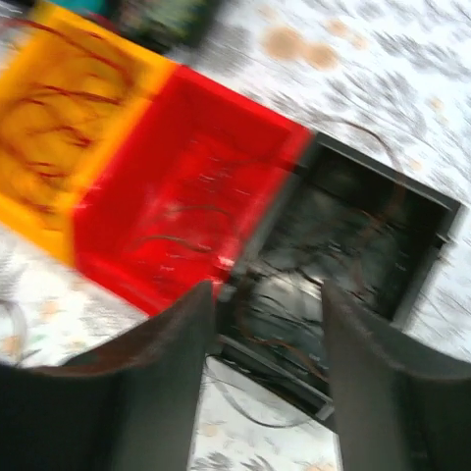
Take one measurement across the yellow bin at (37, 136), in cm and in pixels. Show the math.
Physical size ≈ 18.0 cm
Edges: (1, 221), (103, 27)
Size in pixels = sqrt((103 - 1)^2 + (221 - 27)^2) = 219 px
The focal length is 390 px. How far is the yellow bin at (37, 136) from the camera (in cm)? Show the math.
Depth = focal length * physical size / size in pixels = 390 * 18.0 / 219 = 32.1 cm
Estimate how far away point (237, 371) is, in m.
0.287
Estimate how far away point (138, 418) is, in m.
0.066
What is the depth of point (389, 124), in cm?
36.4
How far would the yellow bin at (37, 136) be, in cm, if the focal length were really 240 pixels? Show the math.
Depth = focal length * physical size / size in pixels = 240 * 18.0 / 219 = 19.7 cm
